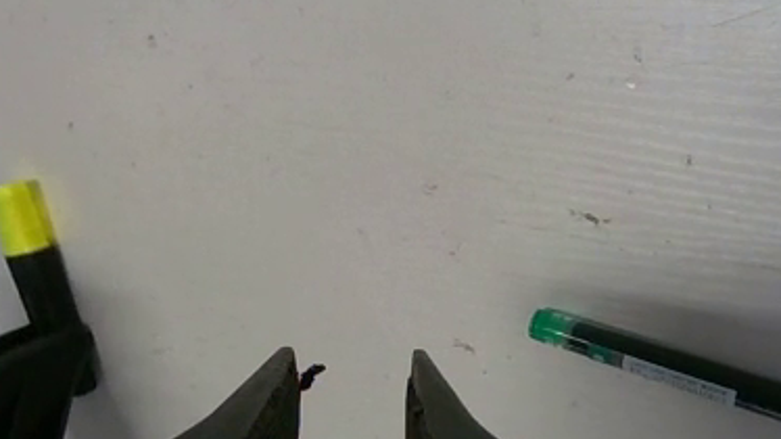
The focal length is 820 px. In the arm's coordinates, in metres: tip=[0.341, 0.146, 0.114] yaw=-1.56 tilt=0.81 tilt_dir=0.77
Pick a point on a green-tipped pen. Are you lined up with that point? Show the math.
Green-tipped pen: pixel (742, 383)
Going straight down, the gripper lands at: (580, 239)
Error right in the picture ~ 0.048 m
Error up in the picture ~ -0.029 m
Picture right, in the arm's axes = (cos(yaw), sin(yaw)) = (cos(-1.56), sin(-1.56)) = (0.011, -1.000)
Picture up, in the arm's axes = (-sin(yaw), cos(yaw)) = (1.000, 0.011)
Move = error right * picture right + error up * picture up = 0.048 * (0.011, -1.000) + (-0.029) * (1.000, 0.011) = (-0.028, -0.048) m
Target = tip + move = (0.341, 0.146) + (-0.028, -0.048) = (0.313, 0.098) m
Distance to move = sqrt((-0.028)**2 + (-0.048)**2) = 0.056 m
Lined up (within 0.02 m)? 0.056 >= 0.02, so no
